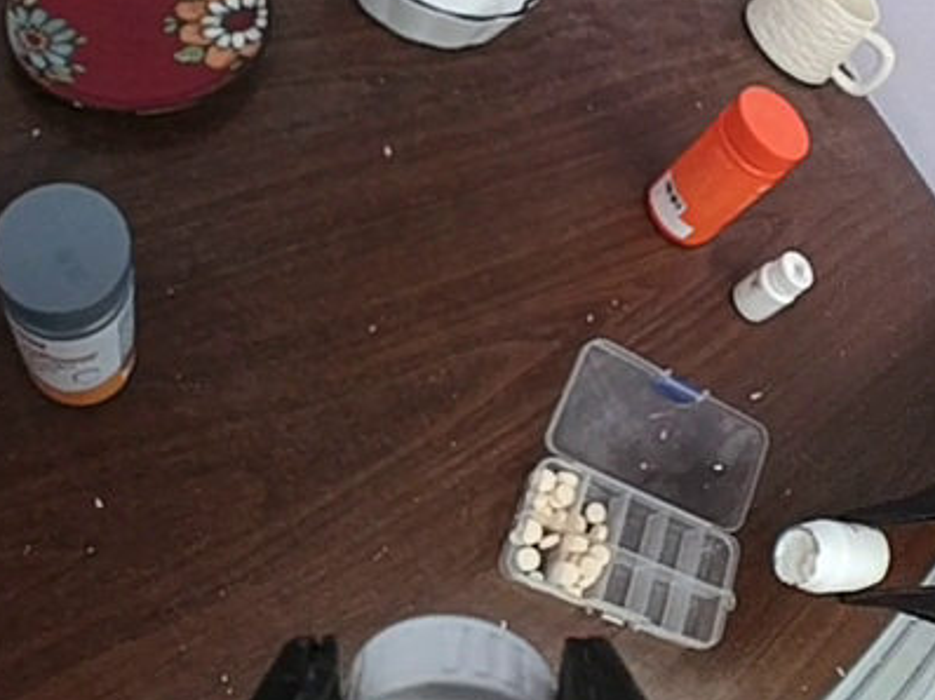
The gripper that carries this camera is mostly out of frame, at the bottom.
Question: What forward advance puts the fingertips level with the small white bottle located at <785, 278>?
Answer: around 35.4 cm

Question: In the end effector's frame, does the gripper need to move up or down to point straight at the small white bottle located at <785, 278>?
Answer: down

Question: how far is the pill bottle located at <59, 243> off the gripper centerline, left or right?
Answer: 13.5 cm left

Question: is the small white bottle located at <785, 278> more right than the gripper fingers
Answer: yes

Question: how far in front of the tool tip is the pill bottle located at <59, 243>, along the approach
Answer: around 17.0 cm

